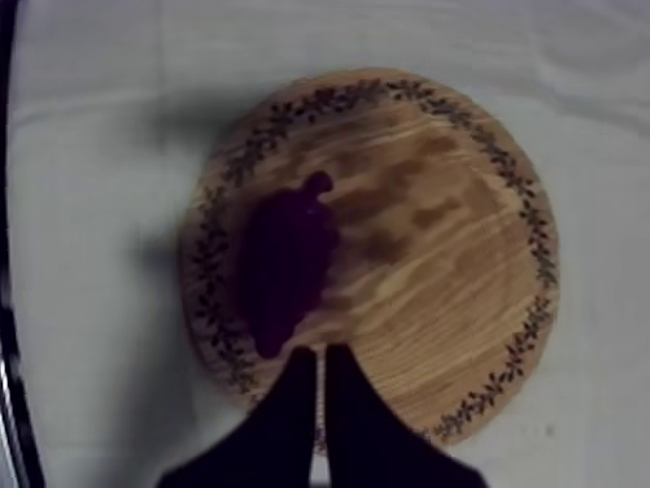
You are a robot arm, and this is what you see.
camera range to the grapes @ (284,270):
31.9cm
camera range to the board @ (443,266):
38.5cm
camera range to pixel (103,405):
33.8cm
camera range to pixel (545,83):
40.9cm
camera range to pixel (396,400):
37.1cm
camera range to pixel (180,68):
35.7cm
